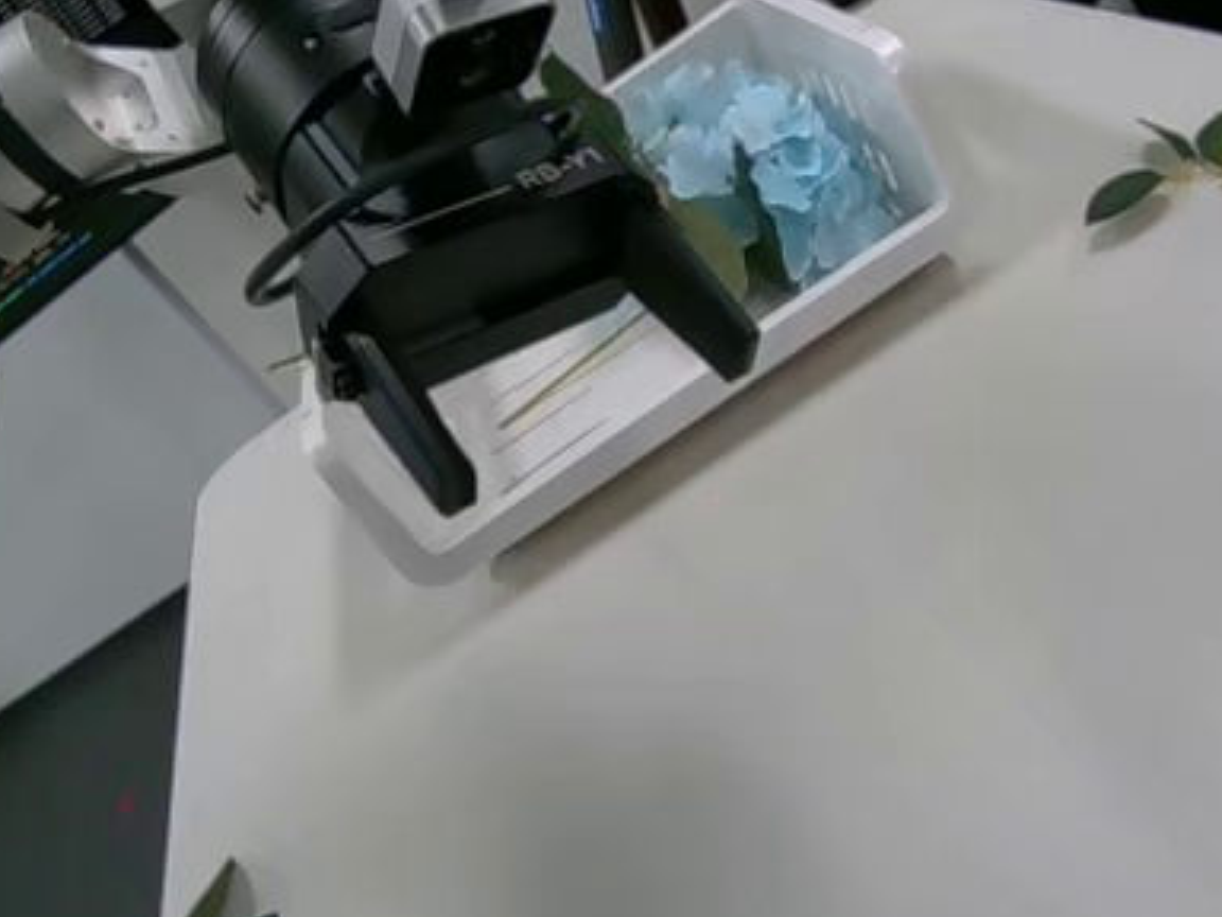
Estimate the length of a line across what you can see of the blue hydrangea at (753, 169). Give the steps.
Physical span ≈ 8.7 cm
Edge pixels: (719, 217), (806, 95)
Span in the image = √((806 - 719)² + (217 - 95)²) = 150 px
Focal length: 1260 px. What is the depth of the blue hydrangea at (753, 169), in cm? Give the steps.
Depth = focal length × physical span / span in the image = 1260 × 8.7 / 150 = 73.1 cm
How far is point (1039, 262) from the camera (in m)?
0.630
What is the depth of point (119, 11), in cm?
194.0
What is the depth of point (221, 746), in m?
0.713
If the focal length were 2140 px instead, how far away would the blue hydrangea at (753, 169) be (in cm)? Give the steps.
Depth = focal length × physical span / span in the image = 2140 × 8.7 / 150 = 124.1 cm
